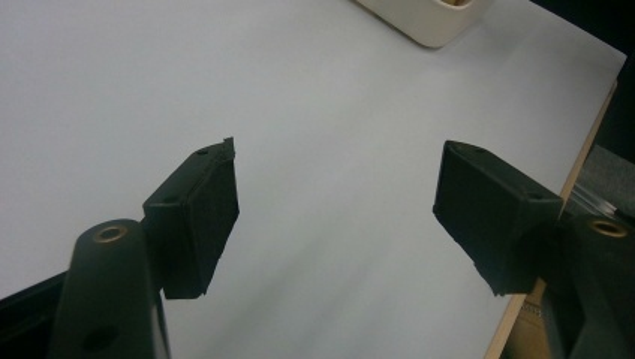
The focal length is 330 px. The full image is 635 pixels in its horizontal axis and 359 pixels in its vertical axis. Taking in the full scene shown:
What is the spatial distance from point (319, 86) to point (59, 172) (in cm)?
19.4

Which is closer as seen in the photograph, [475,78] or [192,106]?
[192,106]

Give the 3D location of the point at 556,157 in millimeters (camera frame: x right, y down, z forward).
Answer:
(211, -20, 285)

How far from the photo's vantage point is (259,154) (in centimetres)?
22.9

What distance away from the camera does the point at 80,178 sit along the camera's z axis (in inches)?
7.71

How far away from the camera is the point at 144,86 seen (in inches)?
9.57

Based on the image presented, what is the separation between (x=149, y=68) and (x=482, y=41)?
343 mm

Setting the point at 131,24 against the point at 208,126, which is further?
the point at 131,24

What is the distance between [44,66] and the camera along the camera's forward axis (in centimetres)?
23.5

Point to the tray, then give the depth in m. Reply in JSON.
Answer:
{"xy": [427, 23], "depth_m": 0.307}

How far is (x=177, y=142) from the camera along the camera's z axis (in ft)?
0.727

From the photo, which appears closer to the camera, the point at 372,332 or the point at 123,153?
the point at 372,332

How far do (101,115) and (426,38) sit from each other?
0.952 ft

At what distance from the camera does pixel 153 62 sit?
257 millimetres

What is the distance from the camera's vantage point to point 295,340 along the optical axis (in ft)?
0.561

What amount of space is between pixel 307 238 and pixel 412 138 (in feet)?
0.412

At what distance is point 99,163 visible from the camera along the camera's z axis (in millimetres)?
203

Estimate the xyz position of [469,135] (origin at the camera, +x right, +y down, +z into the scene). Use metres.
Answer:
(0.131, -0.038, 0.279)
